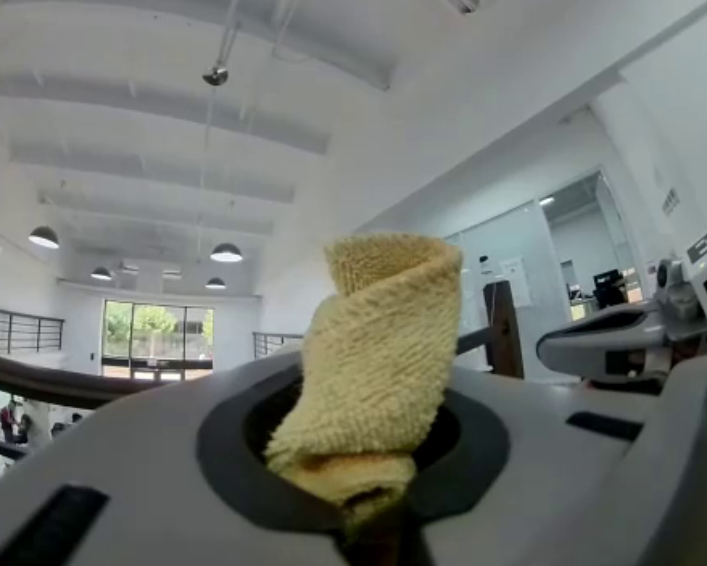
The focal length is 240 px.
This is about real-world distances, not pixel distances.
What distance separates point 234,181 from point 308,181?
1374 mm

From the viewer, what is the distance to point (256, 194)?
405.7 centimetres

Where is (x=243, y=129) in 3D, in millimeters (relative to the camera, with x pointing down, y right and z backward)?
(-1984, -1472, -2623)

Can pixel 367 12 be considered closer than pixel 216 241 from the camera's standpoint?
Yes

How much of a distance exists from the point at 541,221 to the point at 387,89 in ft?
8.468

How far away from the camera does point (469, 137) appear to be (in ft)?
4.811

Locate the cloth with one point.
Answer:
(374, 353)

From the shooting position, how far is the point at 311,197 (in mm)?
3724

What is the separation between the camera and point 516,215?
298.0 cm

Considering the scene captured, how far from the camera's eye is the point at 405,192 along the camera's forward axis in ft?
6.741

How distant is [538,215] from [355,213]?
245.5 centimetres

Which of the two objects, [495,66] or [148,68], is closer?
[495,66]

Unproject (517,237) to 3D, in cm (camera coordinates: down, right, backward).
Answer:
(-54.2, 229.1, -299.9)

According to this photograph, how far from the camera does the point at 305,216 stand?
3.911 meters

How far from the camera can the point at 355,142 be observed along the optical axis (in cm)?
268.9

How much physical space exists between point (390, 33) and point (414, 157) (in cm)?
133.0

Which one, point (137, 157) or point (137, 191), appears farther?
point (137, 191)

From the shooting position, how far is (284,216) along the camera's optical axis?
4804 mm
